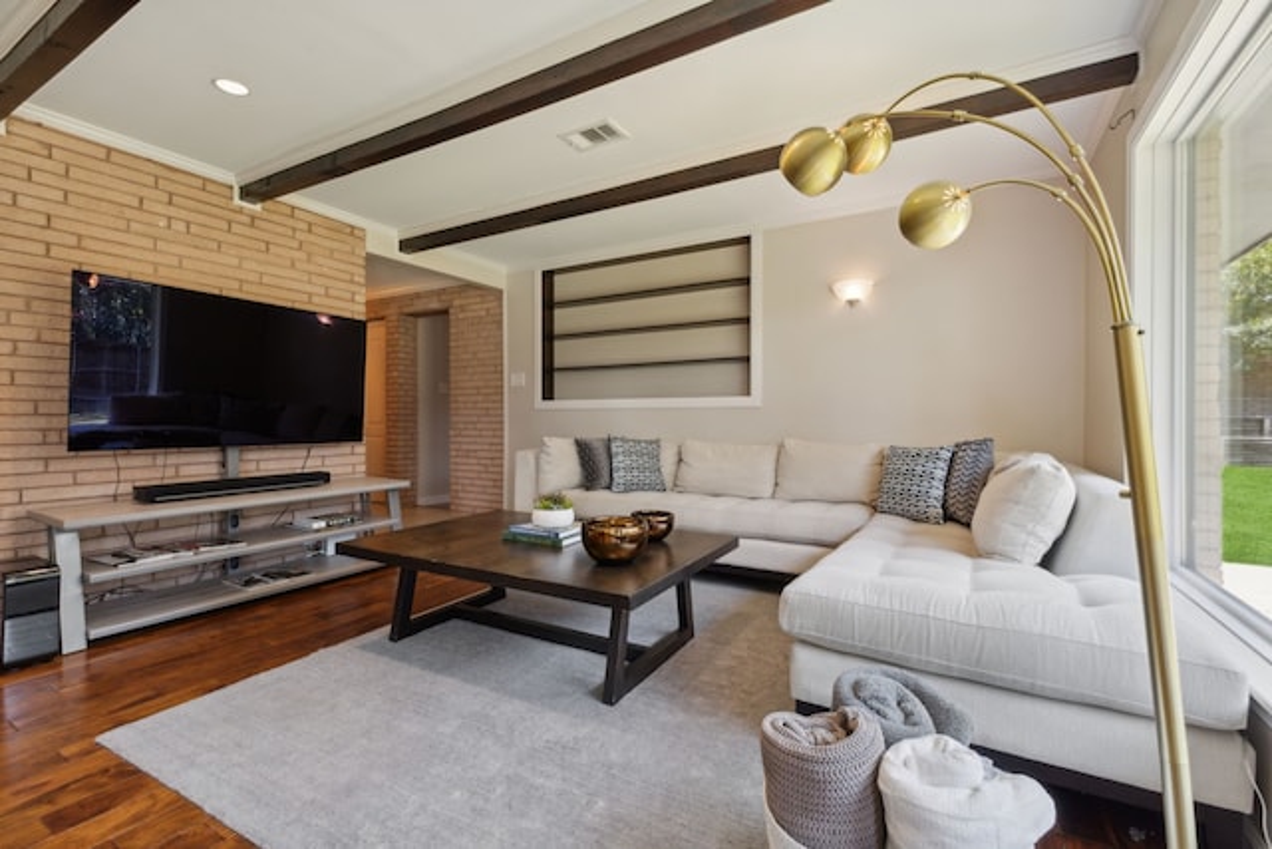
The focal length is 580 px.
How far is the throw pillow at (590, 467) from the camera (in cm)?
418.8
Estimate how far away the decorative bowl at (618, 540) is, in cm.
214.1
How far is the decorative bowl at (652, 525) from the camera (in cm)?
254.5
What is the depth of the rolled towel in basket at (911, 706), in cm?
130.2
